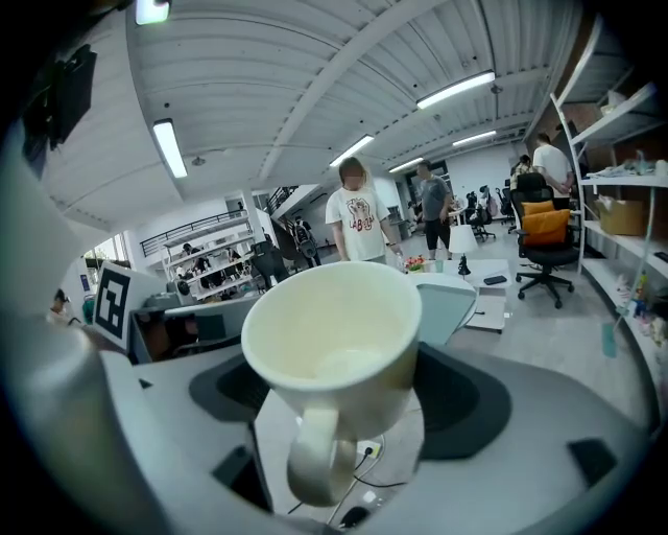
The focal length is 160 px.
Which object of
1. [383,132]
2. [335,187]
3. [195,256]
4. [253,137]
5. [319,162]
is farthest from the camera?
[335,187]

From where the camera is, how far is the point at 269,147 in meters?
2.315

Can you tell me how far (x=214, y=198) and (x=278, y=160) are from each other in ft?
5.807

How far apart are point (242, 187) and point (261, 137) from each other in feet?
5.204

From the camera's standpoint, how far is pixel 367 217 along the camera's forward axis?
1.243 m

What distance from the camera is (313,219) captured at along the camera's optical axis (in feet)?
17.503

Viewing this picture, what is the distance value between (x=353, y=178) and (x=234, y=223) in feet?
9.757

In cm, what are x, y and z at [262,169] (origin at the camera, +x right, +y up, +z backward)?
(-178.1, 222.9, -316.4)

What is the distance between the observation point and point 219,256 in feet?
9.032

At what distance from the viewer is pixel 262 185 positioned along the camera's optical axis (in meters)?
3.596

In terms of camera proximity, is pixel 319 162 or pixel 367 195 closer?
pixel 367 195

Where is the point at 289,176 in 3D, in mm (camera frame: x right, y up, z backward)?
(-1358, 2471, -3950)

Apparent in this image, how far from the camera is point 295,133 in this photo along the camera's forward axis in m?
2.321

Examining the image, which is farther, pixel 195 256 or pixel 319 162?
pixel 319 162

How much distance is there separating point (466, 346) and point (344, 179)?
159.5cm

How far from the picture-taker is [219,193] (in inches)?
118.54

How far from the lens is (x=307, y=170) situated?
4.049 m
